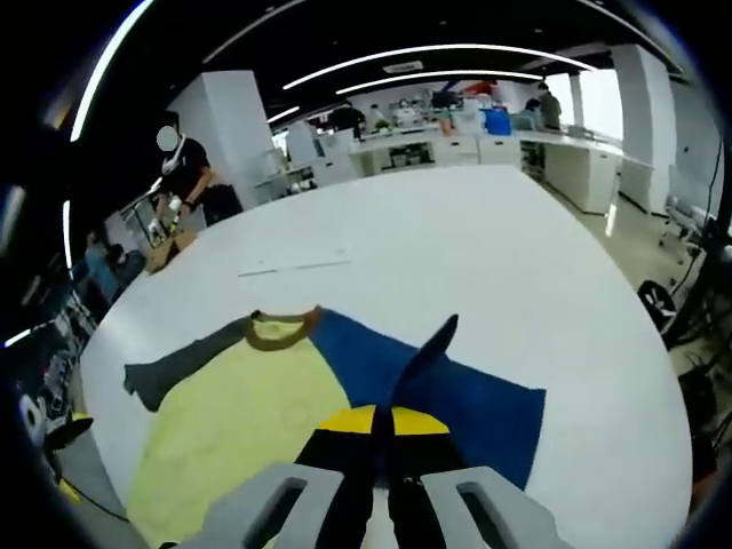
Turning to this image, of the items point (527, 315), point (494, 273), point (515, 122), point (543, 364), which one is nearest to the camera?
point (543, 364)

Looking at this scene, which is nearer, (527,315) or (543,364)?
(543,364)

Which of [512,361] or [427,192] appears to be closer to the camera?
[512,361]

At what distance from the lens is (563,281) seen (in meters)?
0.256

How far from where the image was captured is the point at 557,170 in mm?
2056

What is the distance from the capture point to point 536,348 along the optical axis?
204 millimetres

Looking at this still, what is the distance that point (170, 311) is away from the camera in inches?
18.32

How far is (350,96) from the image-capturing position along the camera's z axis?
4312 millimetres

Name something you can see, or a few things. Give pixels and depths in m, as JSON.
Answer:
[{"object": "blue sleeve", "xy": [458, 395], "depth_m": 0.184}, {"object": "brown collar", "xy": [280, 329], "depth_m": 0.307}, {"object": "thin pale strip", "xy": [302, 267], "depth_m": 0.435}]

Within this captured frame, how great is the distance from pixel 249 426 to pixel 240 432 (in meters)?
0.015

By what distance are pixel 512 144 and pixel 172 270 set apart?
8.352 ft

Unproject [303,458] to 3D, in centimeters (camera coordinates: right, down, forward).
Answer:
(-2.4, 5.3, 6.2)

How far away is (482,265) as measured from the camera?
12.54 inches

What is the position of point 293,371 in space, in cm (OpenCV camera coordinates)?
(-9.5, 8.8, 25.2)

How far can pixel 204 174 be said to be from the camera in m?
1.126

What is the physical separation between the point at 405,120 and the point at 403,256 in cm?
536.8

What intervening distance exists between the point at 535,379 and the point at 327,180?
2.428 meters

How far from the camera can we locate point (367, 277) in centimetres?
36.0
